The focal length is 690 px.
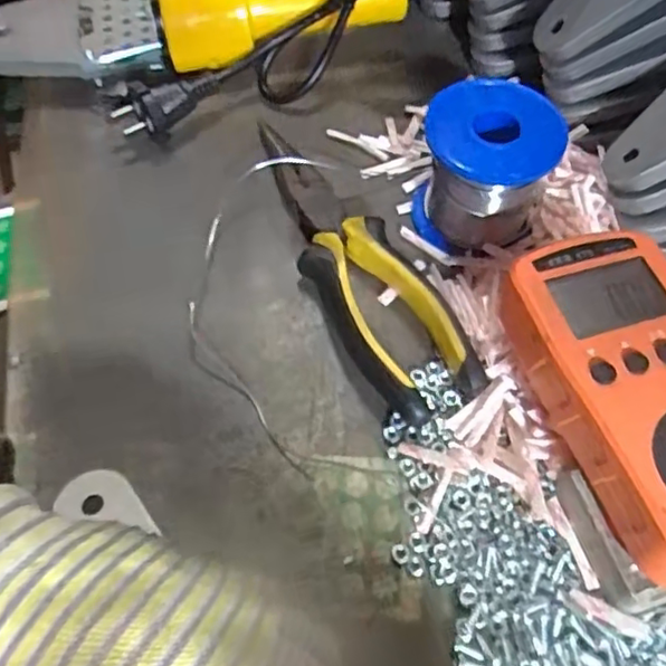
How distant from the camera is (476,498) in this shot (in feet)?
0.890

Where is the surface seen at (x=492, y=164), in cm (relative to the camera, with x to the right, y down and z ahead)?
(7.0, -7.4, 29.2)

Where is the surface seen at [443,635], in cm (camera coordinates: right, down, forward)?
(4.0, 10.8, 25.4)

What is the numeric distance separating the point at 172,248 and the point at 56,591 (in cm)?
17.7

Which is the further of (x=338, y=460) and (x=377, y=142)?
(x=377, y=142)

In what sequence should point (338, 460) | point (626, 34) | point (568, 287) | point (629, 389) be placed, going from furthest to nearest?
point (626, 34) > point (338, 460) > point (568, 287) > point (629, 389)

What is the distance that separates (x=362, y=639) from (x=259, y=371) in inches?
4.47

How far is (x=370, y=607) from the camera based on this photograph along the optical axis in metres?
0.260

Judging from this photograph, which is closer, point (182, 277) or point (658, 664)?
point (658, 664)

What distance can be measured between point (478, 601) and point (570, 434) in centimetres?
7.0

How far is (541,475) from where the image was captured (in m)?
0.269

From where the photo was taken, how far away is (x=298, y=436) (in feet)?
0.950

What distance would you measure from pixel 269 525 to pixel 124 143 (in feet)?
0.705

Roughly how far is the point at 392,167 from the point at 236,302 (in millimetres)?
114

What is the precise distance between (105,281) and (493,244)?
184 millimetres

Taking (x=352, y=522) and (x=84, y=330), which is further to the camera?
(x=84, y=330)

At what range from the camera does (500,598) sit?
256mm

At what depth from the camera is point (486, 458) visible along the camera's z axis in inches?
10.77

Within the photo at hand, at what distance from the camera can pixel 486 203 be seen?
303 mm

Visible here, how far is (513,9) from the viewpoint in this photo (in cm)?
37.1

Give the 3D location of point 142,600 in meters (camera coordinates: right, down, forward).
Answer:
(-0.049, 0.069, 0.187)

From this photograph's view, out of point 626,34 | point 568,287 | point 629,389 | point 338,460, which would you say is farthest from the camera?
point 626,34

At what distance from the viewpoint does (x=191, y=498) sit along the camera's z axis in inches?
10.92
